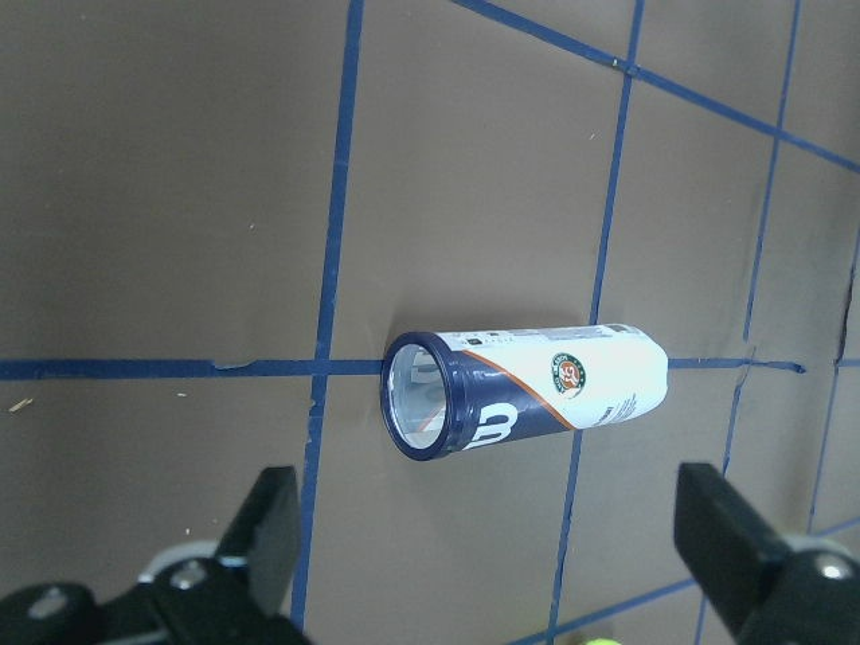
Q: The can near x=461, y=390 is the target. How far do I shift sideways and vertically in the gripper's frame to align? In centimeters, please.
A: The alignment correction needed for the can near x=461, y=390 in the gripper's frame is 0.4 cm left and 4.0 cm down.
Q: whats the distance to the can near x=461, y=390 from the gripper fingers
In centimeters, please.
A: The fingertips are 19.3 cm from the can near x=461, y=390.
